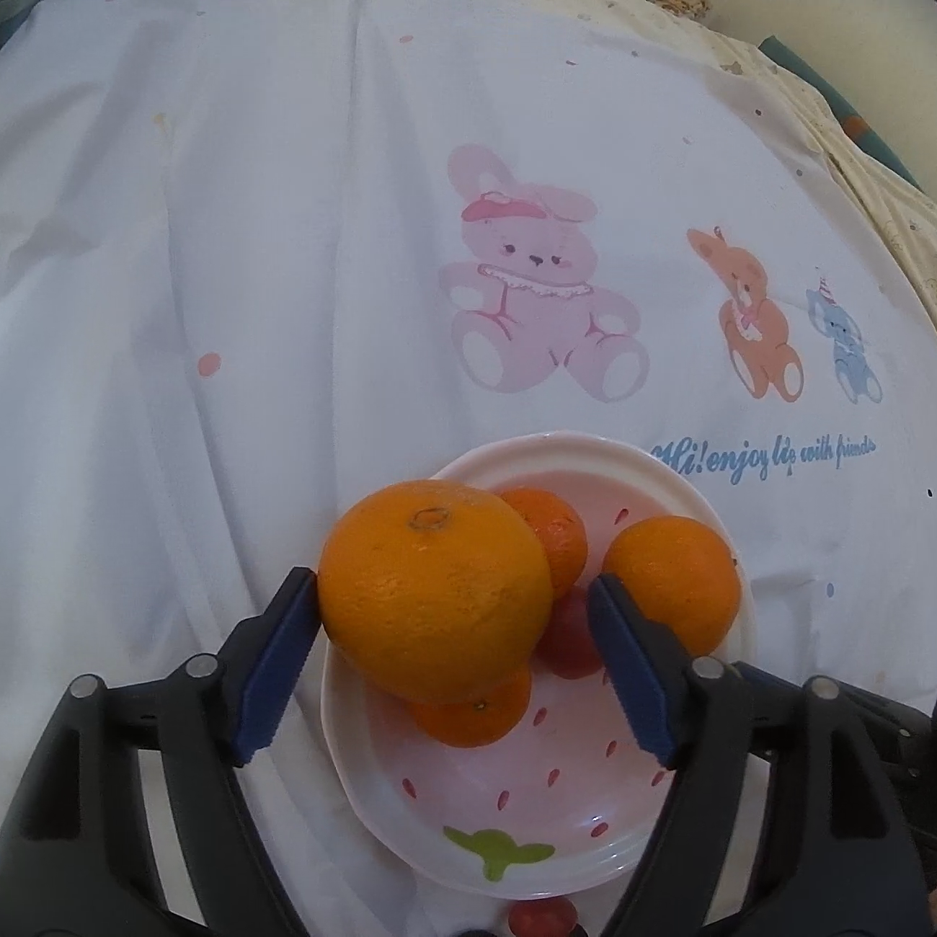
Q1. Identify the one closer to the camera: the white tablecloth at pixel (234, 324) or the pink bunny at pixel (537, 317). Reply in plain English.
A1. The closer one is the white tablecloth.

Q2. Any idea how wide the big orange at pixel (432, 591) is? Reply in plain English.
A2. The big orange at pixel (432, 591): about 5.9 centimetres.

Q3. What distance separates the pink strawberry-print bowl at pixel (594, 814) from the camera? Reply in plain English.
A3. It's 14.5 centimetres away.

Q4. Based on this photo, what's the distance between the red fruit at pixel (566, 638) and the pink bunny at pixel (537, 317)? Reply in plain English.
A4. The distance is about 14.5 centimetres.

Q5. I'd like to know the distance between the white tablecloth at pixel (234, 324) and the pink strawberry-print bowl at pixel (594, 814). Reply in plain English.
A5. ~26.0 centimetres

